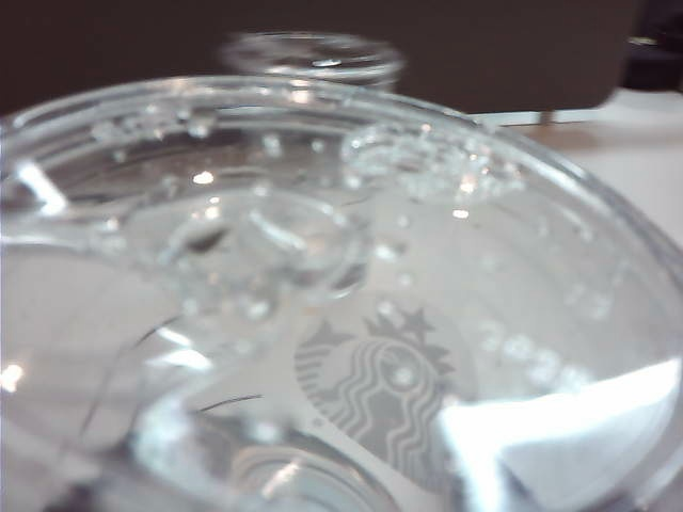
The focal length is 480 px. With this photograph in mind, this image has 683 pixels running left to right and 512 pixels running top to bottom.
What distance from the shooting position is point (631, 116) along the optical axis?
78.4cm

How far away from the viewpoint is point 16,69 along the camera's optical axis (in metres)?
0.454

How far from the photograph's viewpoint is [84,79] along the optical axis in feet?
1.563

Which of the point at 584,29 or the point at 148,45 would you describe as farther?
the point at 584,29

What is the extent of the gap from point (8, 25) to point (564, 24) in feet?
1.920

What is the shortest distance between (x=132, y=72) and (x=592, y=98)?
0.555m

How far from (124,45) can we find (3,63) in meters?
0.109

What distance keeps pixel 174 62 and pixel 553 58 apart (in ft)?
1.455

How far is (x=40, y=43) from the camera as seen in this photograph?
446 millimetres

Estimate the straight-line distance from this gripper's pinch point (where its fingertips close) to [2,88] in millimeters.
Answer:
525

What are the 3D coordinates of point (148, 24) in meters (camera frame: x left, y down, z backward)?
(0.192, -0.222, -0.463)

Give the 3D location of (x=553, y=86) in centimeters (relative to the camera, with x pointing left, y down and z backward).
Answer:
(-25.8, -21.7, -62.0)

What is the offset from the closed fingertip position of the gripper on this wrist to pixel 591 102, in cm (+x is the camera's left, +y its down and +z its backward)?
(-32.5, -24.1, -54.4)

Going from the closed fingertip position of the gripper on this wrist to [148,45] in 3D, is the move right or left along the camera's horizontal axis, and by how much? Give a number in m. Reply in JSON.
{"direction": "left", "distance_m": 0.187}

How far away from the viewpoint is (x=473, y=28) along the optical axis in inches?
21.95

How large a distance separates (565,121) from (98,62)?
24.66 inches

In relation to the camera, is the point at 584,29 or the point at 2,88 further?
the point at 584,29

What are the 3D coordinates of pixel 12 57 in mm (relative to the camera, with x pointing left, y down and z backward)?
(313, -185, -447)

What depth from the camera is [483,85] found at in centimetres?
60.1

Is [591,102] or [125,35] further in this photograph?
[591,102]

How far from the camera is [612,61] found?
2.022 feet

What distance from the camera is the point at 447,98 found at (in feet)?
1.958

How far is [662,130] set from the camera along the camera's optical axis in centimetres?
72.5

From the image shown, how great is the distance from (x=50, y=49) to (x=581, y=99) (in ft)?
1.997
